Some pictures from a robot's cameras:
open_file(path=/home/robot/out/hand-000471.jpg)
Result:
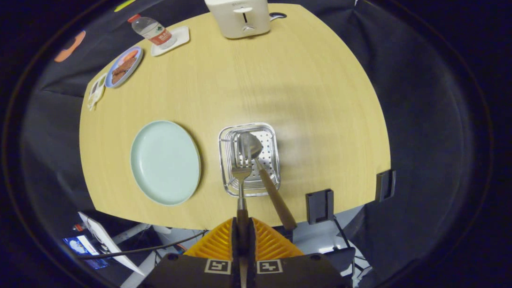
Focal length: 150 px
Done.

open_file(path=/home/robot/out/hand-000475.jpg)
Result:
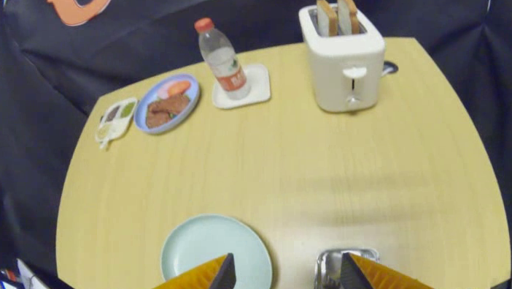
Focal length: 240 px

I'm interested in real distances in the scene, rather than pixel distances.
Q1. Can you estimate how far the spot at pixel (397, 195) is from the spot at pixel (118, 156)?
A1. 64.9 cm

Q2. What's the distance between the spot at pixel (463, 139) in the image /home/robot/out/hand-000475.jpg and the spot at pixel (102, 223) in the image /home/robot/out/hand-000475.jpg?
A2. 82.8 cm

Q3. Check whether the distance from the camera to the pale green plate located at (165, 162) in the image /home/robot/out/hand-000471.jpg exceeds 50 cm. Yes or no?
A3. no

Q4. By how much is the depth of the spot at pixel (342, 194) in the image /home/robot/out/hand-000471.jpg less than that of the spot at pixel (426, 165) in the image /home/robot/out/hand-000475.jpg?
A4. 6.6 cm

